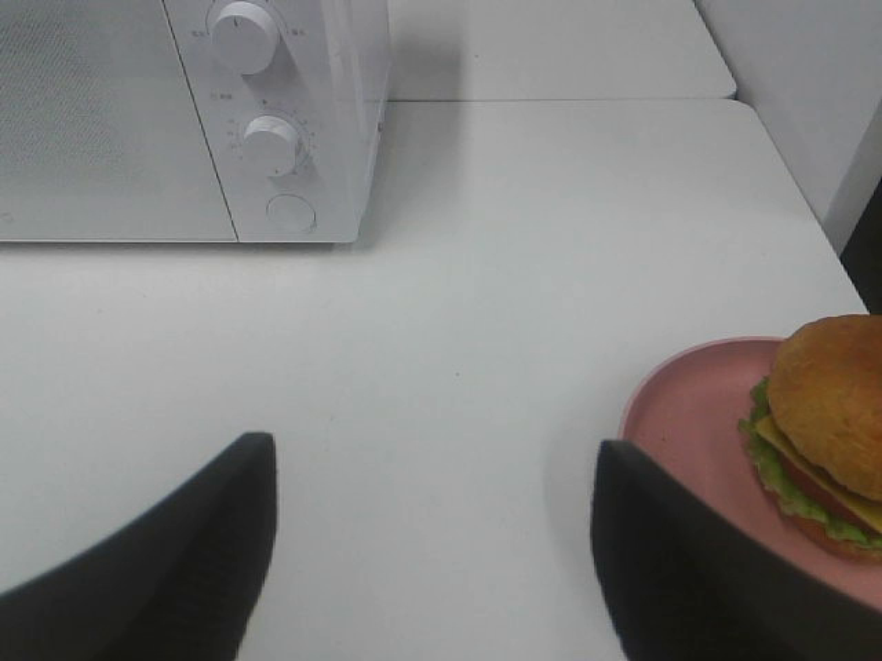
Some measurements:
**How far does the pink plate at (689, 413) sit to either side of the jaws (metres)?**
right by 0.148 metres

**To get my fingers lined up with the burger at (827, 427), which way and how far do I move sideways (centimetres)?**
right by 16.8 centimetres

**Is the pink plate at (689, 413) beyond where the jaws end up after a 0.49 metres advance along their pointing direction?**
nope

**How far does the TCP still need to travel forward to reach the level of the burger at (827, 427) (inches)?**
6.6 inches

